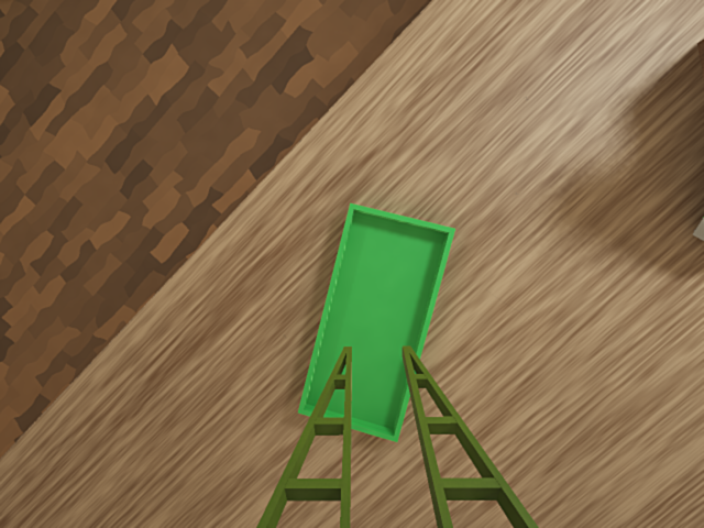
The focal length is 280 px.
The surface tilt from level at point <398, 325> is 0 deg.
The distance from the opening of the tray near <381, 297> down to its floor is 1.0 centimetres.
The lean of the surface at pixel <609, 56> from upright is 90 deg.
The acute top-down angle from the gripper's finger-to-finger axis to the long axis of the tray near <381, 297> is 75 deg.
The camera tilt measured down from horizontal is 85 deg.
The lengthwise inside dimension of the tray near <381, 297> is 18.1 centimetres.
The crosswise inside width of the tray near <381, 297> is 8.2 centimetres.
